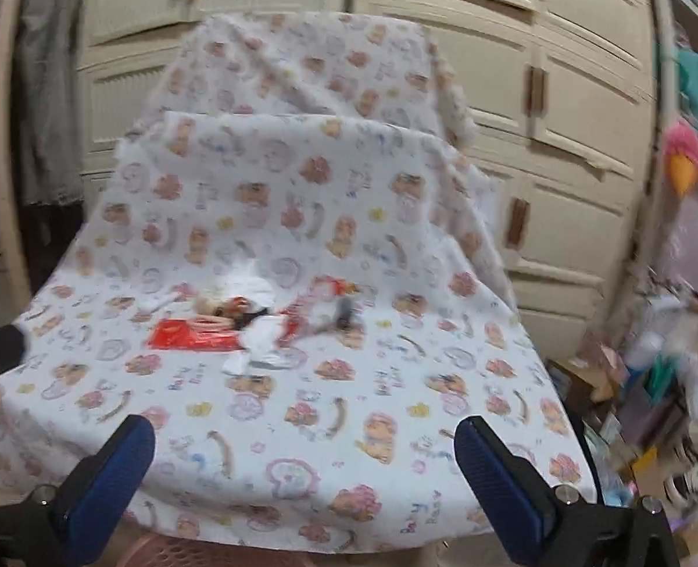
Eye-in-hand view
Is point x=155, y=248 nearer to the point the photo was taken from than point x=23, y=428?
No
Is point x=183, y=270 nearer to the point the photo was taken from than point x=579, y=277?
Yes
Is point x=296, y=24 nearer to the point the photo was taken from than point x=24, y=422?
No
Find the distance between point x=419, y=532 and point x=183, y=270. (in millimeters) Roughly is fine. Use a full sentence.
Between point x=419, y=532 and point x=183, y=270, the distance is 364 millimeters.
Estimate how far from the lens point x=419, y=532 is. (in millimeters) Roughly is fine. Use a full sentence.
The distance between the lens and point x=419, y=532 is 192 millimeters.
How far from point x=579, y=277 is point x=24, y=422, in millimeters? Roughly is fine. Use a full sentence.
The distance separating point x=24, y=422 and point x=579, y=277 is roughly 1021 millimeters.
